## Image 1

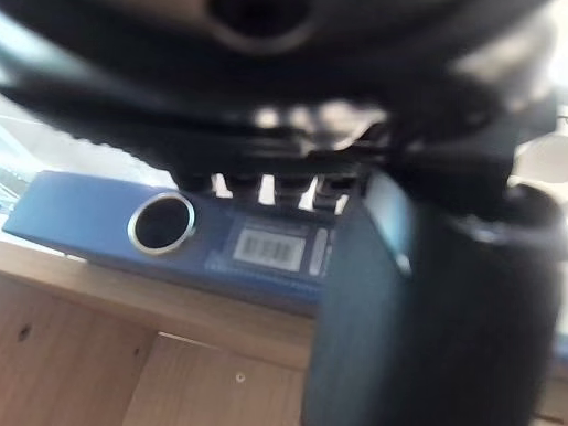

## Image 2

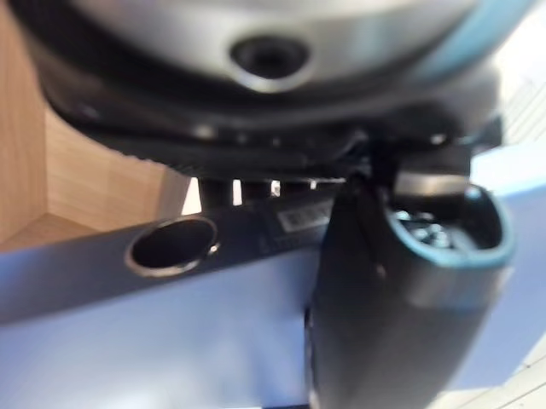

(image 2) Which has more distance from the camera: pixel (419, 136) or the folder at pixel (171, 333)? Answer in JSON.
{"answer": "folder at pixel (171, 333)"}
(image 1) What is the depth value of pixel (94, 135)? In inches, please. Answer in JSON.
{"answer_in": 2.4}
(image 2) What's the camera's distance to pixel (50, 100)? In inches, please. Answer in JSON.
{"answer_in": 2.1}
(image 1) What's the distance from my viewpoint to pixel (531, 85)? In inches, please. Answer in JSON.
{"answer_in": 1.9}
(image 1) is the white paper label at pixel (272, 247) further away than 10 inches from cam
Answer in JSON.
{"answer": false}
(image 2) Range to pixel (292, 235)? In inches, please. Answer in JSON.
{"answer_in": 3.1}
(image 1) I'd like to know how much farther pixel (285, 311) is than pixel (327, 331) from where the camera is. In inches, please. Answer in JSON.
{"answer_in": 1.6}
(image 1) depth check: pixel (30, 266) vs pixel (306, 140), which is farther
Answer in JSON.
{"answer": "pixel (30, 266)"}
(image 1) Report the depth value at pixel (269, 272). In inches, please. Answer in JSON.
{"answer_in": 3.9}
